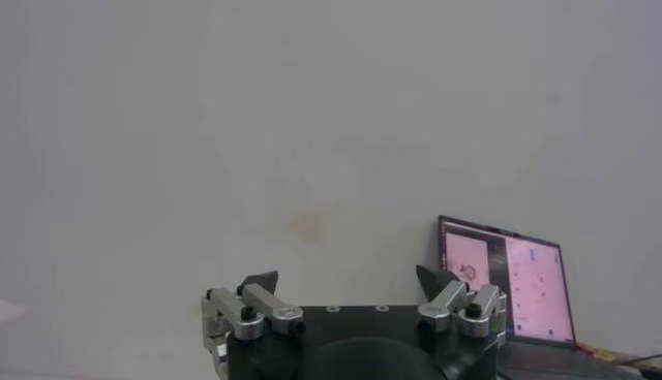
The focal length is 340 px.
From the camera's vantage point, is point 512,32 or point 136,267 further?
point 512,32

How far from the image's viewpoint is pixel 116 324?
57.8 cm

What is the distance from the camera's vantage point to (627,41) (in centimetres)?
100.4

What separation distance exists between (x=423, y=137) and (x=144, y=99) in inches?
22.57

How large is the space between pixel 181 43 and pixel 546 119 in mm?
885

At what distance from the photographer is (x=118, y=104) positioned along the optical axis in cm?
60.6

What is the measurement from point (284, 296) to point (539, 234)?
642mm

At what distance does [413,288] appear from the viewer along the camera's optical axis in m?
0.726

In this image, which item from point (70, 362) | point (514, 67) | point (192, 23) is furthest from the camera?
point (514, 67)

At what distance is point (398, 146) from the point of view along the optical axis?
753 millimetres

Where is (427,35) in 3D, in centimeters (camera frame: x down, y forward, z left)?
(-38.3, 80.6, -22.4)

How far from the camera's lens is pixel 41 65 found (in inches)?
22.67

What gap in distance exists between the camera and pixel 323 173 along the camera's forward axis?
2.292ft

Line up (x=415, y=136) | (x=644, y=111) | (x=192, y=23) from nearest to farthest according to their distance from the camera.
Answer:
(x=192, y=23) < (x=415, y=136) < (x=644, y=111)

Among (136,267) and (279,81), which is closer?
(136,267)

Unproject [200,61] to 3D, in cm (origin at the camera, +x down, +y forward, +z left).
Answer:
(-26.0, 65.1, 25.7)

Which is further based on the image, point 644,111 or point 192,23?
point 644,111

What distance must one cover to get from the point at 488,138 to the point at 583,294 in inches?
18.67

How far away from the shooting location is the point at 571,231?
871 mm

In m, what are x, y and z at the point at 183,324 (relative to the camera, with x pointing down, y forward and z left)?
(0.229, 0.604, 0.268)

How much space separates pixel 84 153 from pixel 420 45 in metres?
0.727

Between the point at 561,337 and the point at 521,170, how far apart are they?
391mm

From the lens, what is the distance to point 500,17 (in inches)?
34.53
